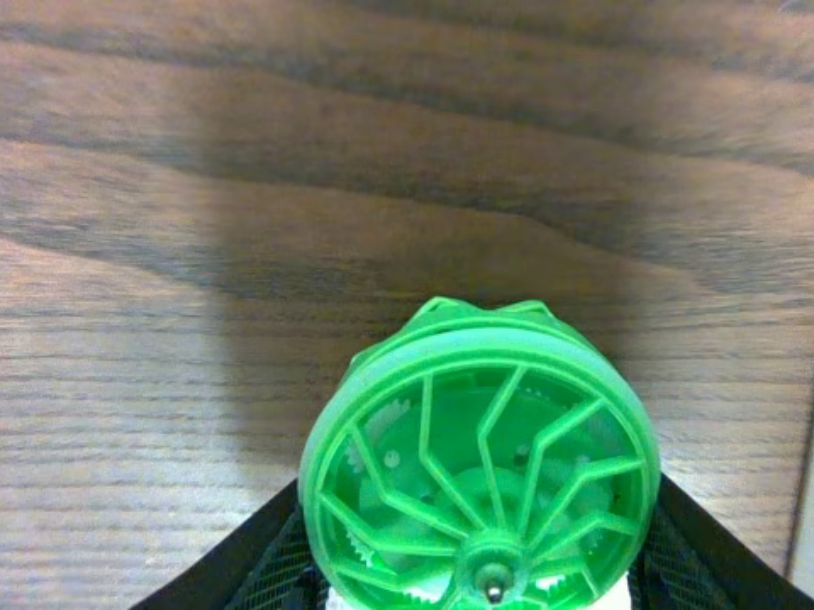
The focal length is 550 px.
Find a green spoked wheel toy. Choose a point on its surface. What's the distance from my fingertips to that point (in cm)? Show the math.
Where the fingertips would meet: at (466, 501), depth ≈ 9.5 cm
Green spoked wheel toy: at (480, 471), depth ≈ 7.4 cm
Ahead = object depth - fingertip depth = 7.4 - 9.5 = -2.1 cm
Right of the fingertips ≈ 0.2 cm
Down from the fingertips ≈ -1.1 cm
Total distance = sqrt(ahead^2 + right^2 + down^2) = sqrt((-2.1)^2 + 0.2^2 + (-1.1)^2) = 2.4 cm
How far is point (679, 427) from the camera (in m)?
0.11
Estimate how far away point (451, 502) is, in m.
0.07
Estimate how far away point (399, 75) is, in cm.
8.8
